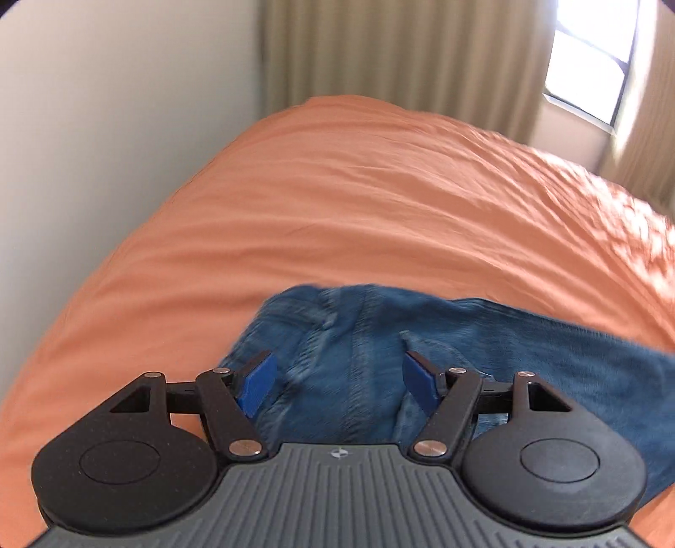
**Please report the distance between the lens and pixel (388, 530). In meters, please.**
0.040m.

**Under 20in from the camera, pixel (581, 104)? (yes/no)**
no

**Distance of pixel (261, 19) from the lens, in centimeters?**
The camera is 113.9cm from pixel (261, 19).

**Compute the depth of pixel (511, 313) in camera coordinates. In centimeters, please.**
It's 35.3cm away.

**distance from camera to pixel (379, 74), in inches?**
About 52.0in from the camera.

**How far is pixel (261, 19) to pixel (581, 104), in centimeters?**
Roughly 186.1cm.

